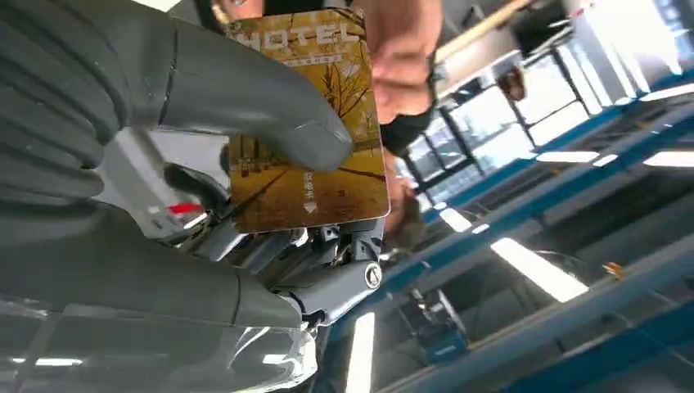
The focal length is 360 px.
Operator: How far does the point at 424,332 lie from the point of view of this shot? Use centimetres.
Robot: Its depth is about 223.9 cm.
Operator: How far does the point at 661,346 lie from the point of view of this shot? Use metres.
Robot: The depth is 1.774 m.
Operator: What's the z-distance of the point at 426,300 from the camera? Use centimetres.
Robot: I'd estimate 224.6 cm.
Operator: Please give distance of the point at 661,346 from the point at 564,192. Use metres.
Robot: The distance is about 2.592 m.
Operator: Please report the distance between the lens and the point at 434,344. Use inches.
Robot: The camera is 85.6 in from the point at 434,344.
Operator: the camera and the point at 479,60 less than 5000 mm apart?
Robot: Yes
